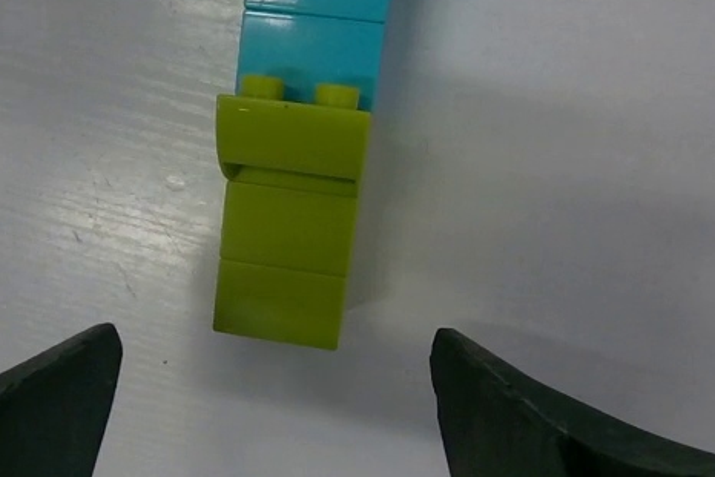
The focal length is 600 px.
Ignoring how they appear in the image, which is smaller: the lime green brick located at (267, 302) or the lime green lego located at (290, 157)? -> the lime green brick
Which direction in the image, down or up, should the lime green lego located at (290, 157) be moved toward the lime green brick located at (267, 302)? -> down
